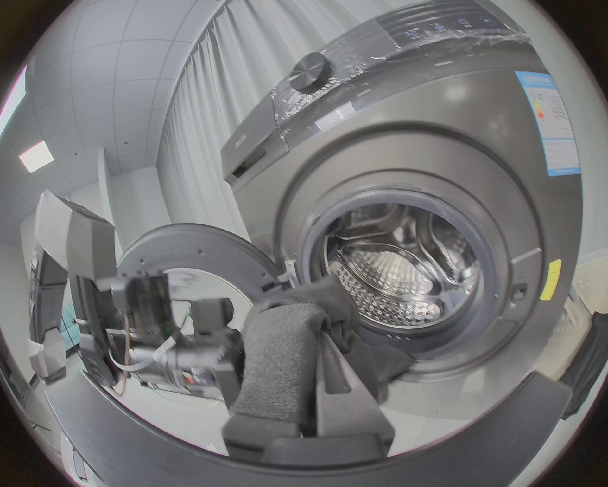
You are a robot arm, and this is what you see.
(1) The surface at (180, 201) or the surface at (447, 197): which one is farther away from the camera?
Solution: surface at (180, 201)
(2) What is the depth value of the surface at (295, 161)? In mm, please. Just the number.
Solution: 237
(3) i need the depth for the surface at (226, 130)
In mm, please. Just the number.
Solution: 1033
(4) Depth estimate for the surface at (250, 95), please. In mm, please. Just the number.
Solution: 805
(5) Please determine how far apart the surface at (225, 121) and the surface at (180, 201) are. In mm, please. Just the number.
Solution: 1892
(6) Say the depth of the surface at (164, 168). In mm, please. Just the number.
Solution: 2479
(7) How far into the scene is the surface at (225, 121), counting from the camera? In mm, please. Just the number.
Solution: 1007
(8) how far apart the surface at (447, 197) and the surface at (295, 161)
In mm, please. Just the number.
Solution: 209
